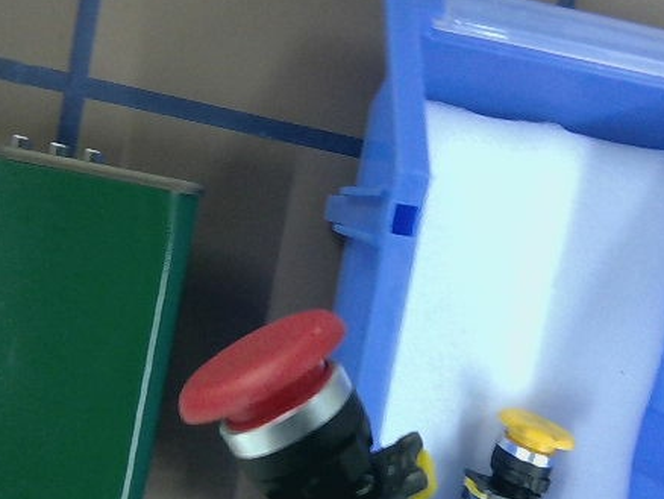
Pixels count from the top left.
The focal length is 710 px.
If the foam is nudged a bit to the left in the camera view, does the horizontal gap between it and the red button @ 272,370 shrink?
yes
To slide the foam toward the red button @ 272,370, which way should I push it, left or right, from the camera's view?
left
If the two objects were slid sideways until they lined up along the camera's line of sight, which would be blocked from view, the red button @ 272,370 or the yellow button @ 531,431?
the yellow button
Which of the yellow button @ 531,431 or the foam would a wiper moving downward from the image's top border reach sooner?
the foam
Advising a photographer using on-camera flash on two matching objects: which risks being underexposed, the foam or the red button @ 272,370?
the foam
